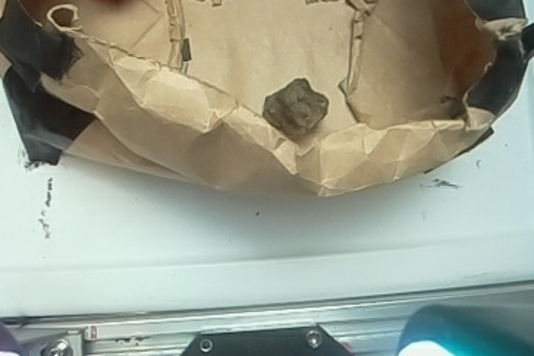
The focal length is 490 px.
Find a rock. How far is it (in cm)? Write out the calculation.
Location: (294, 106)
Endpoints: (278, 91), (316, 128)
Apparent span = √((316 − 278)² + (128 − 91)²) = 53 px
Physical span ≈ 3.0 cm
Depth = focal length × physical span ÷ apparent span = 490 × 3.0 ÷ 53 = 27.7 cm
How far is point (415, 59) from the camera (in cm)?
29.1
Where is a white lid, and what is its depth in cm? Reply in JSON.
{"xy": [238, 239], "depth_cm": 28.6}
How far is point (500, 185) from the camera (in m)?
0.283
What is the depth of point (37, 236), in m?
0.290
